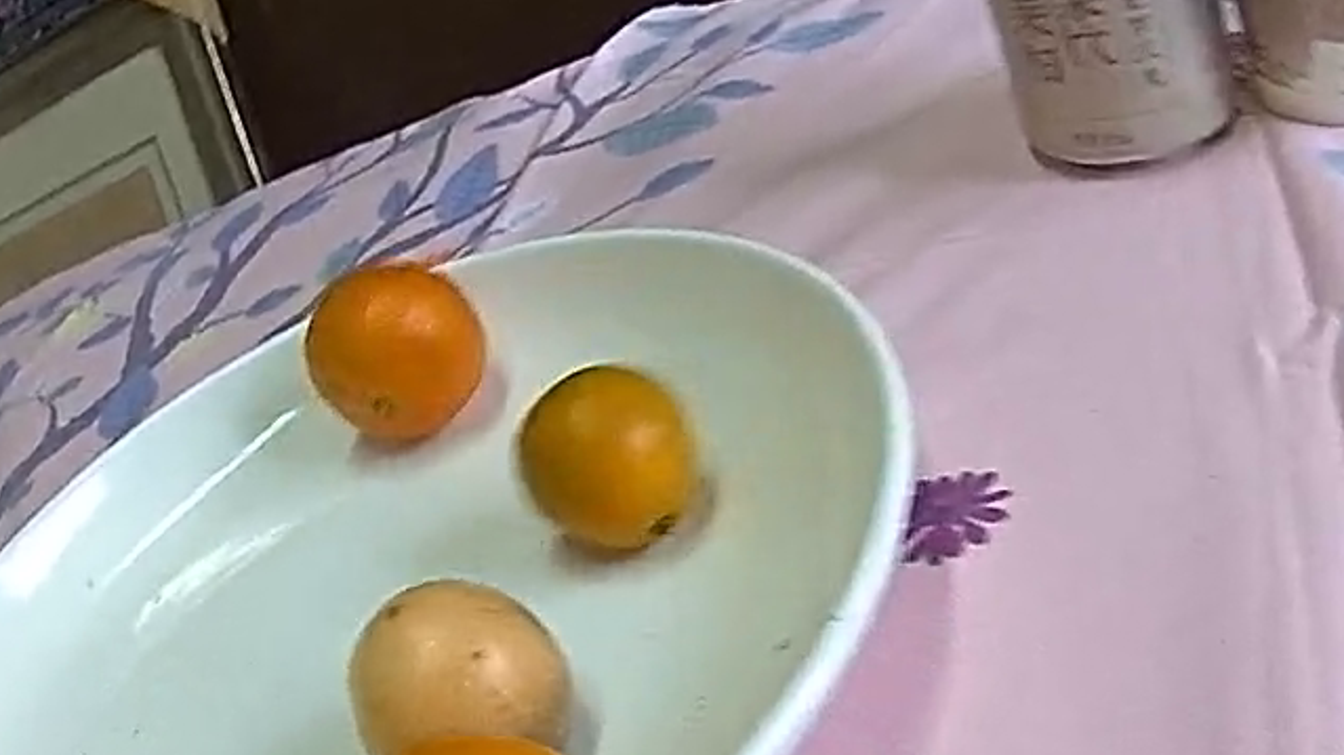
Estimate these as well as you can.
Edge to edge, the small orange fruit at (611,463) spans 3 centimetres.
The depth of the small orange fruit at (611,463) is 26 centimetres.
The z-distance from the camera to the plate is 30 centimetres.
